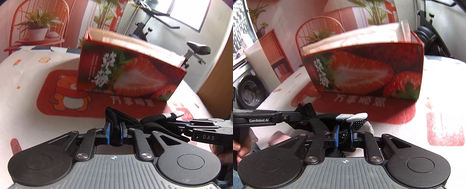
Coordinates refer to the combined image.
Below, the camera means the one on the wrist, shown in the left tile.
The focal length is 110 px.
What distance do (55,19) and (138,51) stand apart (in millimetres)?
682

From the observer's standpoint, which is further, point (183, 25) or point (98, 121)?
point (183, 25)

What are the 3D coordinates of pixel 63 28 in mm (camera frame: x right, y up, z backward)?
(-361, 501, -599)

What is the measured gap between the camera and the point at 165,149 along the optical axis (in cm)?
6.4

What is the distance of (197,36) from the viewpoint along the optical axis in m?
0.789

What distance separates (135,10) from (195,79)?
123.7cm

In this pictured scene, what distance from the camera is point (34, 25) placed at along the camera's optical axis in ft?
1.404

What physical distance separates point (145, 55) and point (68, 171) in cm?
24.4

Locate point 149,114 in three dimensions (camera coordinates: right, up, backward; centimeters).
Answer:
(9.4, -4.5, -27.9)

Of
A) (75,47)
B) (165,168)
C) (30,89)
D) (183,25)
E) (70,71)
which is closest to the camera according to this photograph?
(165,168)

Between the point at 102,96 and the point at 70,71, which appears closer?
the point at 102,96

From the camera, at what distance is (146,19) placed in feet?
2.960

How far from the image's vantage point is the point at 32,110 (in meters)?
0.175

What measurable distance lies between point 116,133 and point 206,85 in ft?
2.255

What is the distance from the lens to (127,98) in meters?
0.302

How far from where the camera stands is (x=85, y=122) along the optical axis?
20.4 cm

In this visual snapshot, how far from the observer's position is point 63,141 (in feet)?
0.263

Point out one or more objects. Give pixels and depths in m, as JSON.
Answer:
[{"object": "red-orange fabric mat", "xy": [61, 90], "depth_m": 0.245}, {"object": "black knit glove", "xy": [131, 120], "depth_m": 0.161}]
